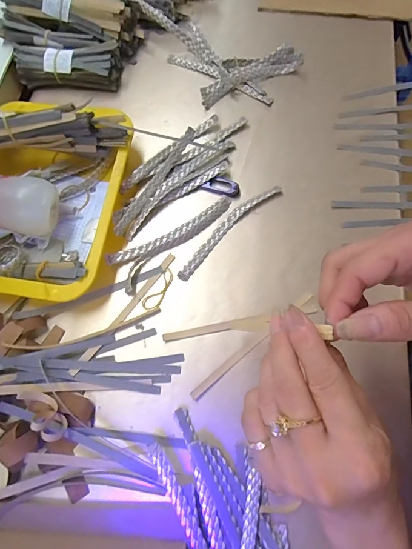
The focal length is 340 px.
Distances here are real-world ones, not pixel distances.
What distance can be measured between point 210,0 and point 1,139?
41.0 cm

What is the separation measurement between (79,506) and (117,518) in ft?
0.13

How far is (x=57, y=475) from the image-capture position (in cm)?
33.7

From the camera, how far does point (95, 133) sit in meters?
0.41

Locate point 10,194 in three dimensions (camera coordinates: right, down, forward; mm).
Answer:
(-217, -89, 378)

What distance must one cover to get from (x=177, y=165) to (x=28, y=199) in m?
0.19

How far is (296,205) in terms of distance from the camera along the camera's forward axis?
0.43m

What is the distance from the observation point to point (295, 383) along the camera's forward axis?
0.17 meters

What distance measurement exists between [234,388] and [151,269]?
0.17m

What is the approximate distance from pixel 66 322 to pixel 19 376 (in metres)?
0.07

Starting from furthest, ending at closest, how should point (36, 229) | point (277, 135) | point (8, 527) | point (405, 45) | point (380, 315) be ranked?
point (405, 45) → point (277, 135) → point (36, 229) → point (8, 527) → point (380, 315)

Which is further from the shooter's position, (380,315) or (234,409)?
(234,409)

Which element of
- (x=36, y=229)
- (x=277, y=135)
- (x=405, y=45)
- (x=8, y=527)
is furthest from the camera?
(x=405, y=45)

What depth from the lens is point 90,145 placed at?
0.42m

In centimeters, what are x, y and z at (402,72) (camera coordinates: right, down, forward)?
(72.4, -74.7, 125.9)

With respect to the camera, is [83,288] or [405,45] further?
[405,45]

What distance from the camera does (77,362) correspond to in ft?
1.21

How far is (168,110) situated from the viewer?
484 millimetres

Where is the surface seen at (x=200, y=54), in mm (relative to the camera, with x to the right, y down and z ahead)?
(-8, -329, 509)

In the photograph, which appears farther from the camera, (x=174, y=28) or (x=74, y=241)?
(x=174, y=28)

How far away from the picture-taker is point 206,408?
0.36 m

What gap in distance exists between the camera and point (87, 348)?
14.88 inches

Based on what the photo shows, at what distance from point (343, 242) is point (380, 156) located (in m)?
0.14
